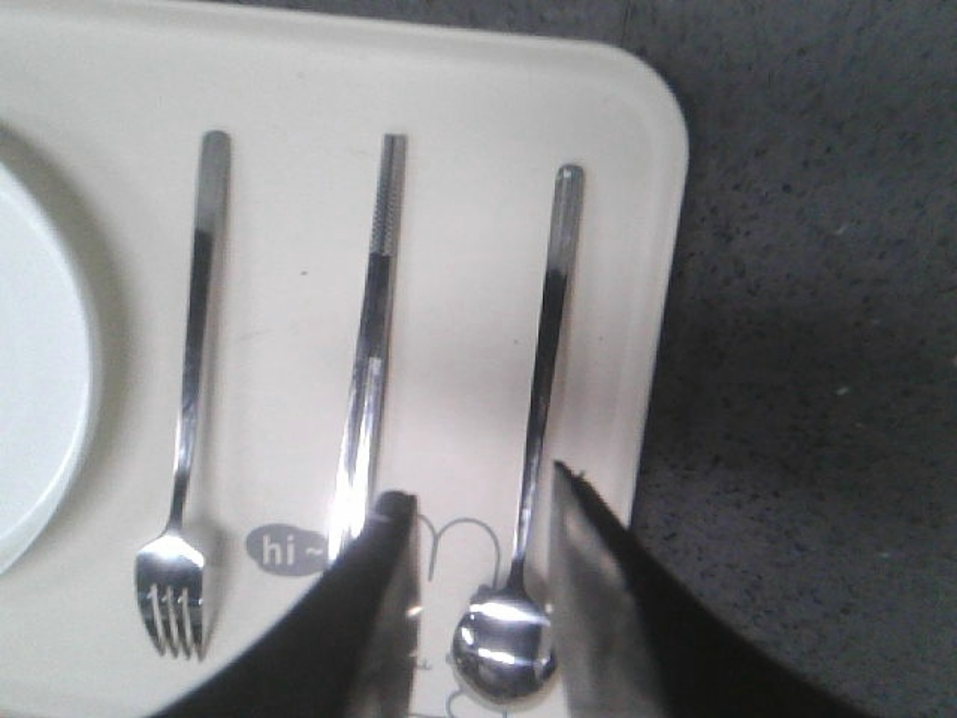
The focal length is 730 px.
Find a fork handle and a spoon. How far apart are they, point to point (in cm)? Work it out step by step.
Fork handle: pixel (214, 160), depth: about 25.7 cm
Spoon: pixel (503, 654), depth: about 25.0 cm
Gap across the image: about 19.6 cm
Depth gap = 25.7 - 25.0 = 0.7 cm
Distance = sqrt(gap across the image^2 + depth gap^2) = sqrt(19.6^2 + 0.7^2) = 19.6 cm
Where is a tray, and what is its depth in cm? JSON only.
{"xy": [114, 89], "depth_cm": 25.9}
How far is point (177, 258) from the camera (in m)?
0.26
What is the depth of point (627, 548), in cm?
9.1
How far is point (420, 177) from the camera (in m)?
0.25
